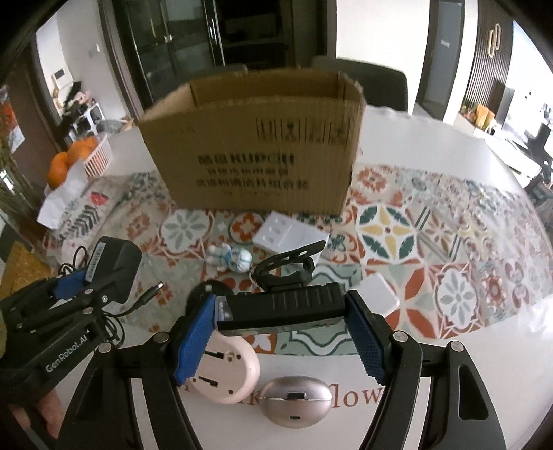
**Is the black flashlight at pixel (282, 306) or is the point at (107, 257) the farther one from the camera?**
The point at (107, 257).

**For this image, determine the depth of the point at (168, 268). Round it. Say it as you would aloud.**
Twenty-four centimetres.

**Can you tell me whether the point at (259, 400) or the point at (243, 328) is closer to the camera?**
The point at (243, 328).

**What's the z-distance of the point at (149, 167) from the camera? Round it. Say it as you would aloud.**
Thirty-eight centimetres.

